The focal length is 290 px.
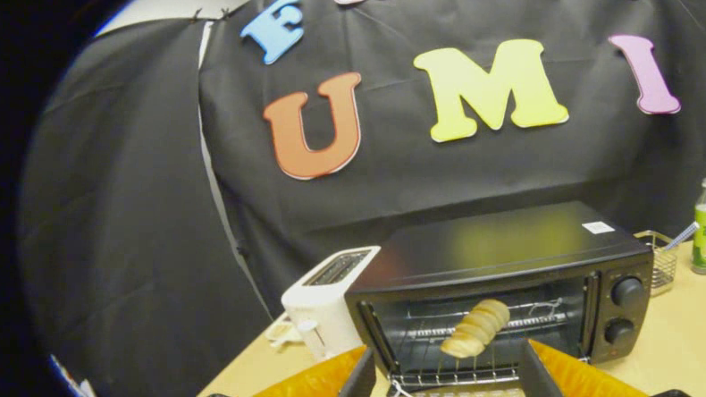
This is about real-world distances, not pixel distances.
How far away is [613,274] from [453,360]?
0.225 meters

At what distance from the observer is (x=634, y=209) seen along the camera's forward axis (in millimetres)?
461

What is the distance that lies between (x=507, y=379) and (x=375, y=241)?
512 millimetres

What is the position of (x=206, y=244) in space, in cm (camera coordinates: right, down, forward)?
(-48.8, 14.0, 85.9)

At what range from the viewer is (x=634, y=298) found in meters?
0.148

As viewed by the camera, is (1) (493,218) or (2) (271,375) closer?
(1) (493,218)

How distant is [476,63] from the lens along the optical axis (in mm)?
632

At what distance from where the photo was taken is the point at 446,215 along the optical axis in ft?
2.108

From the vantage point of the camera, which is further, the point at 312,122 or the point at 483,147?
the point at 312,122

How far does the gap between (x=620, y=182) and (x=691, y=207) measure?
27.1 centimetres

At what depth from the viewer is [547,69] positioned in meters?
0.554

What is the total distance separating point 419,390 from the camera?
0.291 meters

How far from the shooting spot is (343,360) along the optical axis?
0.396 ft

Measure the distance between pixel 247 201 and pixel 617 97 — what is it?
1081mm

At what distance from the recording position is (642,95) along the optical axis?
1.378 feet

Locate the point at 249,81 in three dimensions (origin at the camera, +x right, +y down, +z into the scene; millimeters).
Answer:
(-400, -476, 920)

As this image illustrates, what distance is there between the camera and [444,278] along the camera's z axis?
9.50 inches

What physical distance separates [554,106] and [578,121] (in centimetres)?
7.0

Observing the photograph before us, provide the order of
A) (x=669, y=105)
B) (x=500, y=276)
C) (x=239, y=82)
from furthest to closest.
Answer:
(x=239, y=82) > (x=669, y=105) > (x=500, y=276)

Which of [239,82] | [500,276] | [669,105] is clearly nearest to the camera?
[500,276]

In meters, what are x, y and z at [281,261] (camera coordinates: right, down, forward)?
(-0.229, 0.210, 0.878)

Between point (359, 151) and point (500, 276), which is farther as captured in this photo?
point (359, 151)

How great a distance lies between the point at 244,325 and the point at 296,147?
66.3 centimetres
